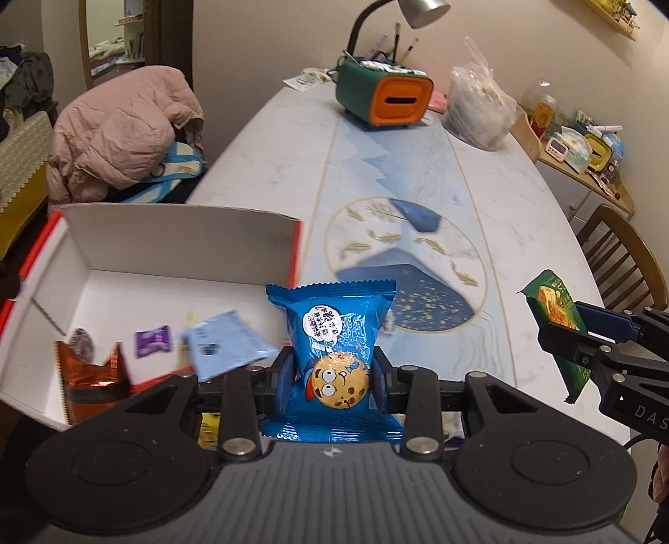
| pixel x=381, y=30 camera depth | 816mm |
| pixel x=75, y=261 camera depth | 281mm |
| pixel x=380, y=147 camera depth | 609mm |
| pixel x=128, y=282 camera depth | 323mm |
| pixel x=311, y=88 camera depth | 773mm |
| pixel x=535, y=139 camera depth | 760mm |
